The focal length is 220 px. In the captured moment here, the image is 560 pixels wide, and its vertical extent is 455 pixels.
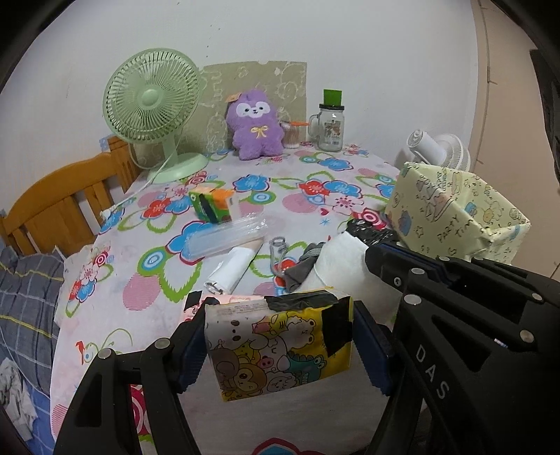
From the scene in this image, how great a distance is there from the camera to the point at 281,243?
260 mm

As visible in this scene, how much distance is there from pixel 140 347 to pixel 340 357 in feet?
0.61

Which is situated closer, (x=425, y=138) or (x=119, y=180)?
(x=119, y=180)

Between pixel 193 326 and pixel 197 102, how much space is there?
18.30 inches

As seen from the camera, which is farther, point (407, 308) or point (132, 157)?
point (132, 157)

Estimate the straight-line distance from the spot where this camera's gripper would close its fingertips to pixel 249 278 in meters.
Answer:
0.11

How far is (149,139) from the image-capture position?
35.8cm

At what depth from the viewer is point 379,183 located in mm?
415

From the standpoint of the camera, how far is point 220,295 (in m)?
0.20

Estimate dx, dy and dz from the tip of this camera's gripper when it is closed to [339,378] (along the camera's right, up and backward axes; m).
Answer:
(0.046, -0.074, -0.016)

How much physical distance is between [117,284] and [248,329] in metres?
0.24

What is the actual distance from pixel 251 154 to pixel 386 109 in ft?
1.93

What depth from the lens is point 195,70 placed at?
1.003 feet

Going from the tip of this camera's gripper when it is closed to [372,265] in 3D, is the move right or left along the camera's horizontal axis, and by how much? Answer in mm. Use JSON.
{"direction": "right", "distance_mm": 57}

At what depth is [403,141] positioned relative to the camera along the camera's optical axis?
76.1cm

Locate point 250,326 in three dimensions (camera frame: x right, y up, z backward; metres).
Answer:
(-0.013, -0.034, -0.085)

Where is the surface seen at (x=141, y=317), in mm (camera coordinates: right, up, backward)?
(-151, -79, -186)

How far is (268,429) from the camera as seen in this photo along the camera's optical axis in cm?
11.6

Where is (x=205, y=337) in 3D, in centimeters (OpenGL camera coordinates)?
(-3.2, -3.9, -7.9)

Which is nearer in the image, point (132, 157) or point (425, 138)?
point (132, 157)

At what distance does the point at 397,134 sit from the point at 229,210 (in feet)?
2.74

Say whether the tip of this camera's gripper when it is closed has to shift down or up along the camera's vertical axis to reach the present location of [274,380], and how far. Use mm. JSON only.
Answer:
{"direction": "down", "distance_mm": 32}

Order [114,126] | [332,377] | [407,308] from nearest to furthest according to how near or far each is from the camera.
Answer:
[407,308] < [332,377] < [114,126]

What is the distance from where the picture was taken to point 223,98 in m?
0.51

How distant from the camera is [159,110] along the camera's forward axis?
0.31 m

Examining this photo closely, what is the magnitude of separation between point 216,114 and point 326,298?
64.2 cm

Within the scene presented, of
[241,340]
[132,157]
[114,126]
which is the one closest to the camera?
[241,340]
